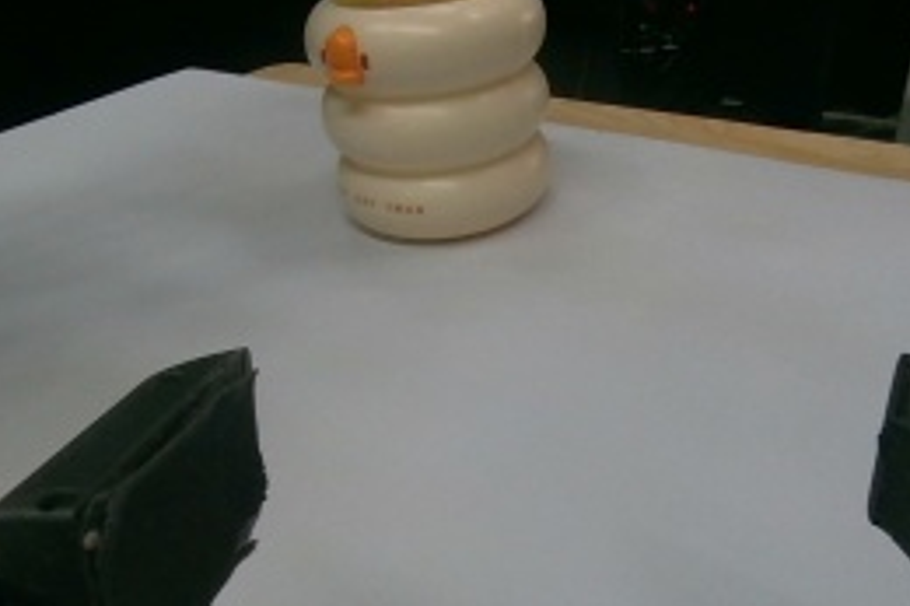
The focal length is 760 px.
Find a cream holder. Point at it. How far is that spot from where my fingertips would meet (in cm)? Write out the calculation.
Where the fingertips would meet: pixel (549, 397), depth ≈ 11.2 cm
Cream holder: pixel (425, 54), depth ≈ 29.1 cm
Forward = object depth − fingertip depth = 29.1 − 11.2 = 17.9 cm
Right of the fingertips ≈ -3.3 cm
Down from the fingertips ≈ -12.1 cm
Total distance = √(forward² + right² + down²) = √(17.9² + (-3.3)² + (-12.1)²) = 21.9 cm
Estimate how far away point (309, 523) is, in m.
0.213
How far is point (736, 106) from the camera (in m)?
1.976
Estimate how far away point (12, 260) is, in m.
0.369
